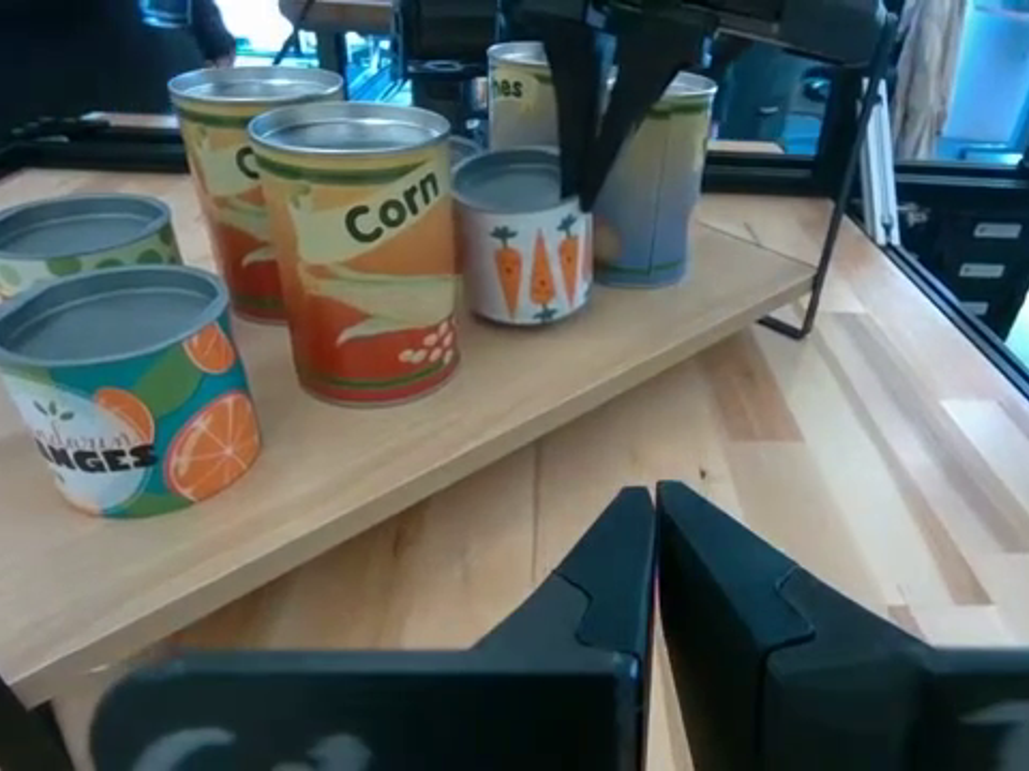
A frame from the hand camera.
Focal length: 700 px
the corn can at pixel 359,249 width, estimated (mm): 62
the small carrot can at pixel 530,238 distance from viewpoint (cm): 30
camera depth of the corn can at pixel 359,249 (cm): 23
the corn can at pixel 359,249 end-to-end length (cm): 11
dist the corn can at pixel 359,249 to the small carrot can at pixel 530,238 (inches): 3
